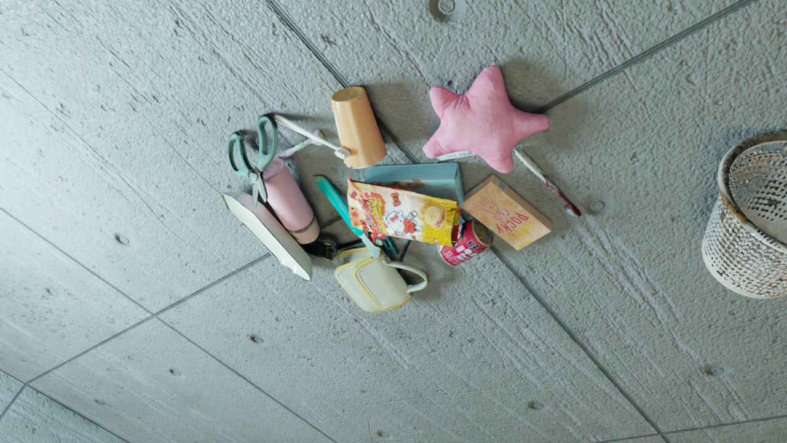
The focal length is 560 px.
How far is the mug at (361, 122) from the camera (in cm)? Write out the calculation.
Edges: (348, 87), (368, 167)
Physical span across the view ~ 14.0 cm
Apparent span = sqrt((368 - 348)**2 + (167 - 87)**2) = 82 px
Depth = focal length * physical span / apparent span = 560 * 14.0 / 82 = 95.6 cm
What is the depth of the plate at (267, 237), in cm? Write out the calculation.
Edges: (226, 192), (310, 280)
Physical span across the view ~ 25.6 cm
Apparent span = sqrt((310 - 226)**2 + (280 - 192)**2) = 122 px
Depth = focal length * physical span / apparent span = 560 * 25.6 / 122 = 117.5 cm
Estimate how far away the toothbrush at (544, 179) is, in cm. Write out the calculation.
Edges: (514, 148), (578, 217)
Physical span across the view ~ 16.5 cm
Apparent span = sqrt((578 - 514)**2 + (217 - 148)**2) = 94 px
Depth = focal length * physical span / apparent span = 560 * 16.5 / 94 = 98.3 cm
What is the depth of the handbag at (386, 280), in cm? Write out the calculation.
Edges: (339, 253), (426, 287)
Physical span across the view ~ 20.0 cm
Apparent span = sqrt((426 - 339)**2 + (287 - 253)**2) = 93 px
Depth = focal length * physical span / apparent span = 560 * 20.0 / 93 = 120.4 cm
